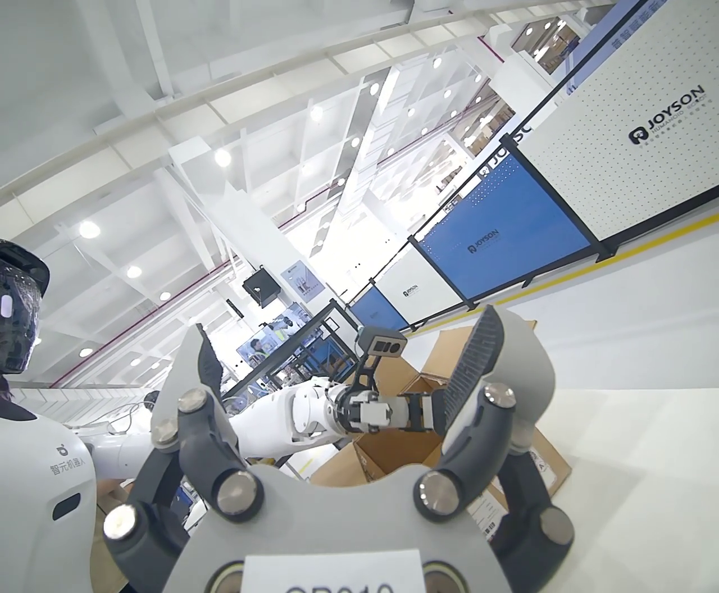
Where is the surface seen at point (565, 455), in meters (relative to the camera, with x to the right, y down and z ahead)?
(0.334, 0.239, 0.405)

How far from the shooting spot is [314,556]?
5.4 centimetres

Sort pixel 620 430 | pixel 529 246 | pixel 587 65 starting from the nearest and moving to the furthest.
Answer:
pixel 620 430 < pixel 587 65 < pixel 529 246

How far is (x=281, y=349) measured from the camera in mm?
1130

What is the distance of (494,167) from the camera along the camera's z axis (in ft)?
7.070

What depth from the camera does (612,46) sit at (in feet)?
4.105

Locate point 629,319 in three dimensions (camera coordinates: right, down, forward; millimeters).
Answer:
(1439, 95, 1313)

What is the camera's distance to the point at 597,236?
1.950 metres

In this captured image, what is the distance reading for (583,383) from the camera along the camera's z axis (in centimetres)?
124.6

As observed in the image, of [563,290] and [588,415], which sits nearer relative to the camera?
[588,415]

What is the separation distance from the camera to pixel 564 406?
475 mm

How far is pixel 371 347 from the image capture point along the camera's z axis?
1.262 feet

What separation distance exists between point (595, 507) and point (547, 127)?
2.270 meters

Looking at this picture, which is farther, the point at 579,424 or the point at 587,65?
the point at 587,65

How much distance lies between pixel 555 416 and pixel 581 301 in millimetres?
1765

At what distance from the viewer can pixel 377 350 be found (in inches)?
15.37

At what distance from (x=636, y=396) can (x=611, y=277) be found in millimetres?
1879

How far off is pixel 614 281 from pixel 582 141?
0.933m

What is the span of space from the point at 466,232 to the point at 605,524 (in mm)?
2806

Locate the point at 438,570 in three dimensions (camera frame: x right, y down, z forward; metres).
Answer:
(0.017, 0.052, 0.051)

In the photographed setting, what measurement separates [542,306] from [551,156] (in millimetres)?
1112

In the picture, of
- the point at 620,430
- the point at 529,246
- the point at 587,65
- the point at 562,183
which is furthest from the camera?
the point at 529,246

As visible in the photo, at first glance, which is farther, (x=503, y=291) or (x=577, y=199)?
(x=503, y=291)
